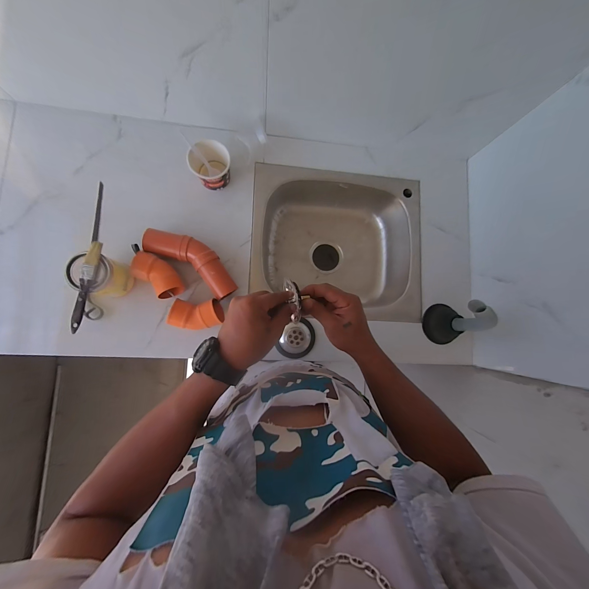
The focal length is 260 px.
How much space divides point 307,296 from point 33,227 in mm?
695

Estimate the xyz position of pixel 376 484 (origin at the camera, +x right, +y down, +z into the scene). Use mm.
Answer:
(69, 160, 215)

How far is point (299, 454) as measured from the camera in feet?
0.844

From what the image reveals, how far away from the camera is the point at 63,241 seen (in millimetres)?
650

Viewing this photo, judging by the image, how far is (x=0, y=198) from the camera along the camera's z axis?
0.613 metres

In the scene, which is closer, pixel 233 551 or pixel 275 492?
pixel 233 551

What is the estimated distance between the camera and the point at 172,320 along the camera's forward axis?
0.564 metres

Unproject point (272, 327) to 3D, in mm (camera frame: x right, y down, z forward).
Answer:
(-30, 45, 347)

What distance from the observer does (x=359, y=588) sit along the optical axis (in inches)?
6.17

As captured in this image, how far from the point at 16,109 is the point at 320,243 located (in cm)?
83.9

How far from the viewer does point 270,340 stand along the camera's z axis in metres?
0.345

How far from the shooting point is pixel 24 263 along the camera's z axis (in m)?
0.615

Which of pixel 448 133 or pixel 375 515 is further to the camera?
pixel 448 133

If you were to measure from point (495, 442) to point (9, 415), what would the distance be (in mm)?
1494

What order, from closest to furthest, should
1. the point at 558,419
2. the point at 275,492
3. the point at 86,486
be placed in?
the point at 275,492
the point at 86,486
the point at 558,419

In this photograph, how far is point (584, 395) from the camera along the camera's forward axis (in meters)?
0.480

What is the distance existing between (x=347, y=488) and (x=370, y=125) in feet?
2.644

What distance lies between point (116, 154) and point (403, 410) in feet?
2.791

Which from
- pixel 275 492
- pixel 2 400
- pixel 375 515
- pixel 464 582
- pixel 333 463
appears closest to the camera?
pixel 464 582

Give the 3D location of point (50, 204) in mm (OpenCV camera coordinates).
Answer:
(-586, -217, 613)

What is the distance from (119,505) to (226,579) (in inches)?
8.40

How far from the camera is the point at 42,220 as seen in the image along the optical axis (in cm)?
61.5
